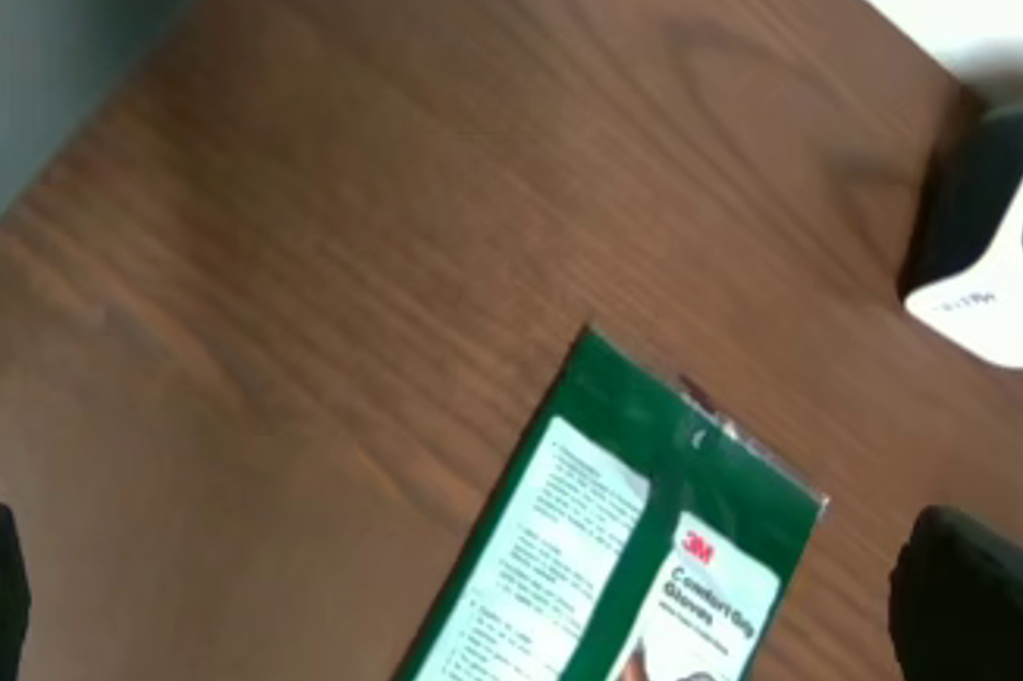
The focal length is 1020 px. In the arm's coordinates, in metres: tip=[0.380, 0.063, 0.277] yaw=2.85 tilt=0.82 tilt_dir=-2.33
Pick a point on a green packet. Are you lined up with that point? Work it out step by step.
Green packet: pixel (616, 588)
Going straight down, the gripper lands at: (89, 489)
Error right in the picture ≈ 0.202 m
Error up in the picture ≈ -0.036 m
Picture right, in the arm's axes = (cos(yaw), sin(yaw)) = (cos(2.85), sin(2.85)) = (-0.958, 0.287)
Picture up, in the arm's axes = (-sin(yaw), cos(yaw)) = (-0.287, -0.958)
Move = error right * picture right + error up * picture up = 0.202 * (-0.958, 0.287) + (-0.036) * (-0.287, -0.958) = (-0.183, 0.092) m
Goal = tip + move = (0.380, 0.063) + (-0.183, 0.092) = (0.197, 0.155) m
Length of the move = sqrt((-0.183)^2 + 0.092^2) = 0.205 m
Lined up (within 0.02 m)? 0.205 >= 0.02, so no
